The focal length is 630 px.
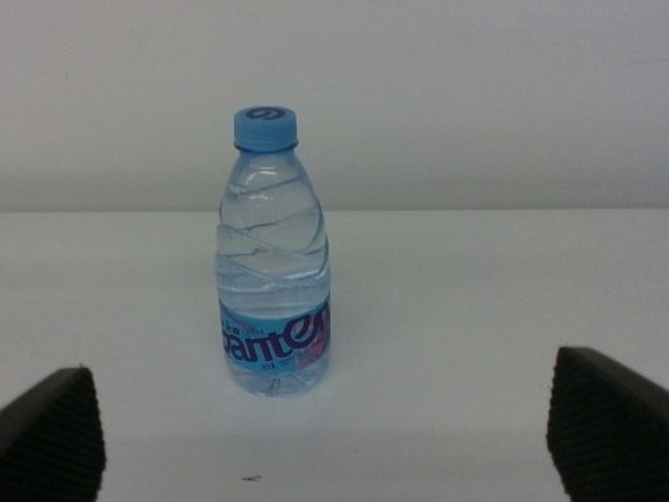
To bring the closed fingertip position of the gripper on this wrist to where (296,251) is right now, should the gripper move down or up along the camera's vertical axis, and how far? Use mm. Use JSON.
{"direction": "up", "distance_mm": 32}

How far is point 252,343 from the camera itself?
335 millimetres

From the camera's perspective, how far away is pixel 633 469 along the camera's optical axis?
0.090 meters

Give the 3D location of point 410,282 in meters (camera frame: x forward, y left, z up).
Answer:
(0.481, -0.057, -0.024)

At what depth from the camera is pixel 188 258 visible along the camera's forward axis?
0.510m

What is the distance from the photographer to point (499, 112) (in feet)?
1.942

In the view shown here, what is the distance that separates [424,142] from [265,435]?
0.352m

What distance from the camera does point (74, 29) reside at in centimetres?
53.9

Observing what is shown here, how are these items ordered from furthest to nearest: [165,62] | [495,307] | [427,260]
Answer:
[165,62], [427,260], [495,307]

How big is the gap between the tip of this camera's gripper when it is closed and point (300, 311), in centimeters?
21.2

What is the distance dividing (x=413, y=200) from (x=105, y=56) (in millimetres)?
317

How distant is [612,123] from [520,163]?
0.284ft

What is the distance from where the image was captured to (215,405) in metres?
0.363

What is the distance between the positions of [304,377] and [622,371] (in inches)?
10.12

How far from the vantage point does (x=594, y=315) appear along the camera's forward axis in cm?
45.1

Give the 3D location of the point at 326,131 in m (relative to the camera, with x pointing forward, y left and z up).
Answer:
(0.592, 0.007, 0.112)

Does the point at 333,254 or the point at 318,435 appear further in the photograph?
the point at 333,254

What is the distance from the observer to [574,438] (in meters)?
0.108

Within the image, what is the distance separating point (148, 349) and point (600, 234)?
386 mm

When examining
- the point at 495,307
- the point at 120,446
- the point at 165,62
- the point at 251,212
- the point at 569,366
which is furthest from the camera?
the point at 165,62

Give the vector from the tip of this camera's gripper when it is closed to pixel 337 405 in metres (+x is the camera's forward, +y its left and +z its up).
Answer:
(0.246, -0.002, -0.057)

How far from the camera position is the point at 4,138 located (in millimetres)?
582

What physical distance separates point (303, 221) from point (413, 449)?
13.6cm

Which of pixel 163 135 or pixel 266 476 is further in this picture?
pixel 163 135

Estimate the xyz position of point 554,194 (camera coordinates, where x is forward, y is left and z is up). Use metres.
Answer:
(0.635, -0.214, 0.055)

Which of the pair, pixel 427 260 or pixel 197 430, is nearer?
pixel 197 430

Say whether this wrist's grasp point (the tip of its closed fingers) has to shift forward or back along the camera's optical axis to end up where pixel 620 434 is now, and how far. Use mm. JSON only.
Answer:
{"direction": "back", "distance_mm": 25}
